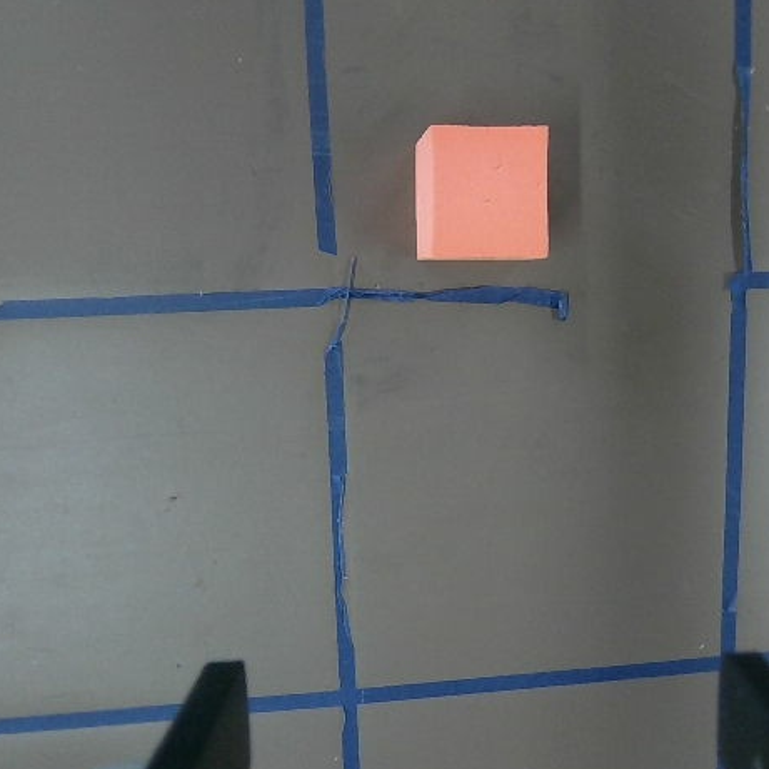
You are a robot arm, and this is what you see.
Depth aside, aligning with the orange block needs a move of 1.5 cm to the right and 14.1 cm up.
